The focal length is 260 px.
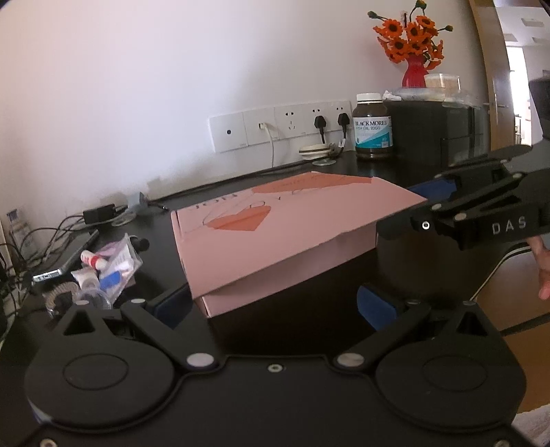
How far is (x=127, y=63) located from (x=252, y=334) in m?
0.623

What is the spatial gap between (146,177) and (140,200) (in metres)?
0.123

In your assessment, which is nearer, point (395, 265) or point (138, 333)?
point (138, 333)

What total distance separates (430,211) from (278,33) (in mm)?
663

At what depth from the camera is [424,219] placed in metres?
0.134

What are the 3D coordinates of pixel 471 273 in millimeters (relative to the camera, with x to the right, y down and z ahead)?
(173, 43, 176)

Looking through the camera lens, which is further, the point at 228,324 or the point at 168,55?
the point at 168,55

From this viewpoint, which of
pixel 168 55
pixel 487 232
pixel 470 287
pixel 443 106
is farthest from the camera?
pixel 168 55

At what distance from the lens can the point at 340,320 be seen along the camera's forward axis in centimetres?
16.5

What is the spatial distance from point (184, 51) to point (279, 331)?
2.037ft

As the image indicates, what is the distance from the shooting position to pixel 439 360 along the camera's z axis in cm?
5.0

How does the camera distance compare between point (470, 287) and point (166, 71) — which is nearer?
point (470, 287)

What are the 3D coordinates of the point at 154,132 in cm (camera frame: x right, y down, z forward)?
(-28.2, -21.2, 52.1)

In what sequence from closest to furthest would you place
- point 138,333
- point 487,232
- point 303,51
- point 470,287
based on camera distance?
point 138,333 → point 487,232 → point 470,287 → point 303,51

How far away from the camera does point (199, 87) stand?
1.737 ft

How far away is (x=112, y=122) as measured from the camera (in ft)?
1.542

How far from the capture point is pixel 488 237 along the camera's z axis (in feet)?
0.321

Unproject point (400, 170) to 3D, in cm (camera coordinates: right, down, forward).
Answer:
(25.9, -11.1, 48.2)

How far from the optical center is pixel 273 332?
0.166 m

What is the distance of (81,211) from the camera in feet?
1.618

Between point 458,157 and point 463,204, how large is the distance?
0.533 meters

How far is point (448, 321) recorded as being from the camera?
0.238 ft

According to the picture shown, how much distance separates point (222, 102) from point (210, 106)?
0.103ft
